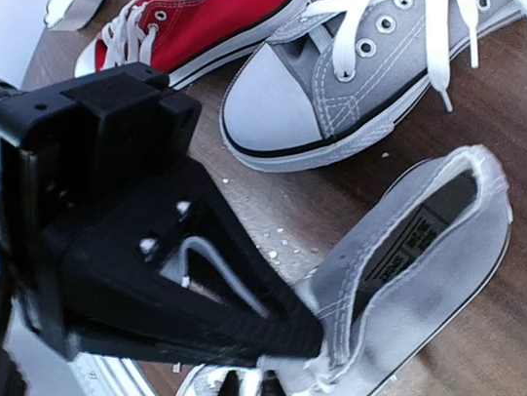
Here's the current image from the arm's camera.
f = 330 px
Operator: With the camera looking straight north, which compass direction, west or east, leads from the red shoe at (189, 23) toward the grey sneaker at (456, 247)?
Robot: east
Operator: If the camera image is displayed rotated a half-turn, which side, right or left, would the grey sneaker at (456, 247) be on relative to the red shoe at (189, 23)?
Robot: left
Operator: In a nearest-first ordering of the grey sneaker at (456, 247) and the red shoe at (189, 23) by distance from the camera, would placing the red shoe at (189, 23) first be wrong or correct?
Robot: wrong
